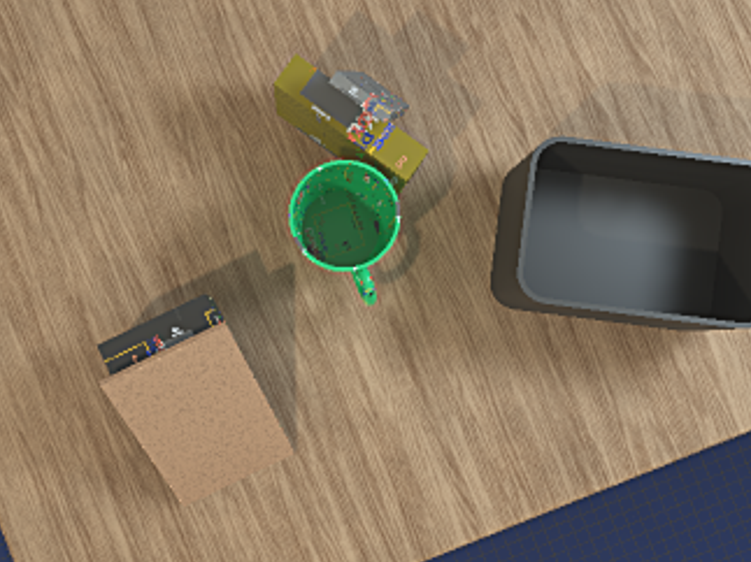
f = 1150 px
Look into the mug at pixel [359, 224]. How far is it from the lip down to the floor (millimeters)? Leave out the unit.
109
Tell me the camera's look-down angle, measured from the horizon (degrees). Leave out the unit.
85
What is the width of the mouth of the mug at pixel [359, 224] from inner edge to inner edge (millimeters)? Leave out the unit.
84
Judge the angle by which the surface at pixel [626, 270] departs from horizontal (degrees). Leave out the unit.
0
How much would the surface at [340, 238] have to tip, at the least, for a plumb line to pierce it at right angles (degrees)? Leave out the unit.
0
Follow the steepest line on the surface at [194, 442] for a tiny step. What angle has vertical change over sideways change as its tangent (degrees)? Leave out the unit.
44
